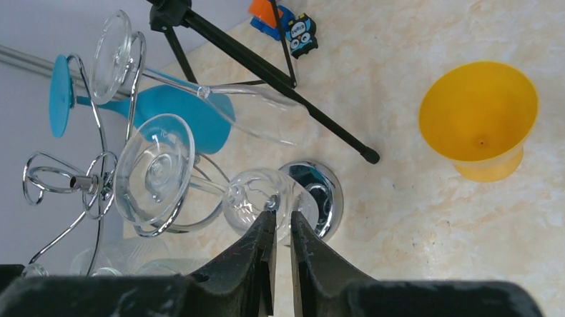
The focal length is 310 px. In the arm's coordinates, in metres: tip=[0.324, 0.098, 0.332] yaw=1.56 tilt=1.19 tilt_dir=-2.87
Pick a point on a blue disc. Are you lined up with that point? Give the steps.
Blue disc: at (61, 86)
Going straight down, the gripper lands at: (425, 235)
Offset right in the picture ≈ -0.221 m
Offset up in the picture ≈ 0.126 m
Picture right, in the arm's axes = (cos(yaw), sin(yaw)) = (cos(1.56), sin(1.56)) = (0.011, 1.000)
Picture up, in the arm's axes = (-sin(yaw), cos(yaw)) = (-1.000, 0.011)
Move = offset right · picture right + offset up · picture up = -0.221 · (0.011, 1.000) + 0.126 · (-1.000, 0.011) = (-0.128, -0.220) m
Target = tip + move = (0.324, 0.098) + (-0.128, -0.220) = (0.196, -0.122) m
Length of the move = √((-0.128)² + (-0.220)²) = 0.255 m
Lined up (within 0.02 m)? 0.255 ≥ 0.02, so no
